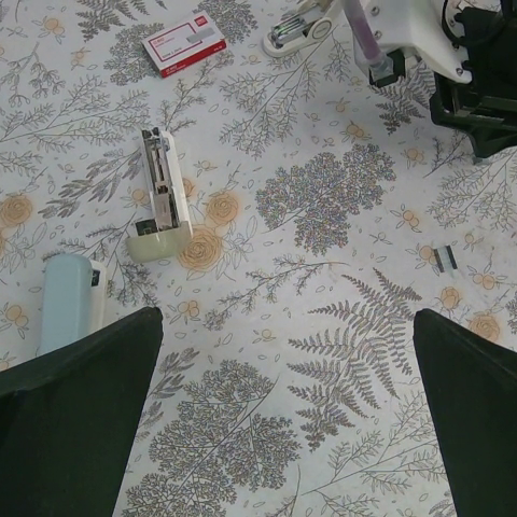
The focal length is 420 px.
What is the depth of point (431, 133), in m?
0.394
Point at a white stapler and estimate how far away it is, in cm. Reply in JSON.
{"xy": [165, 236], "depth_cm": 28.6}
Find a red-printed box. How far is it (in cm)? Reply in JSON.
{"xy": [183, 43], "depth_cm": 38.3}
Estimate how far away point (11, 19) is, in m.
0.391
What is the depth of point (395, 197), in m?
0.378
